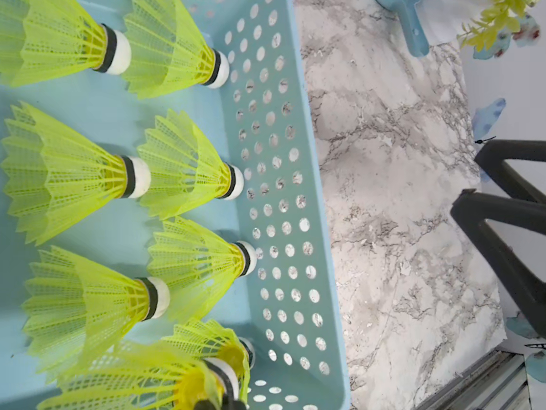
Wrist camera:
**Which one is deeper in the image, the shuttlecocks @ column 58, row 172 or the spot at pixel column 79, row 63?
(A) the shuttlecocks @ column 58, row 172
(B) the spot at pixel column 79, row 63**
B

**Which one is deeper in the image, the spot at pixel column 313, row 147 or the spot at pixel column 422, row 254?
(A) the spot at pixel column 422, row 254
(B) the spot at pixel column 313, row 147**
A

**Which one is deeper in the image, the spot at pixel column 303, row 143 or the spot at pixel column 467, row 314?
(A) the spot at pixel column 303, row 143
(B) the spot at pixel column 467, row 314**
B

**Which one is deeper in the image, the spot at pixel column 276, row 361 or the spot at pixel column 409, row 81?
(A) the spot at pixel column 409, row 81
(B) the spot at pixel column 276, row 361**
A

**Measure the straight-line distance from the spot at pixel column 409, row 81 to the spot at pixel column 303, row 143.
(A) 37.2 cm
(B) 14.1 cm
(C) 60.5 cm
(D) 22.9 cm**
A

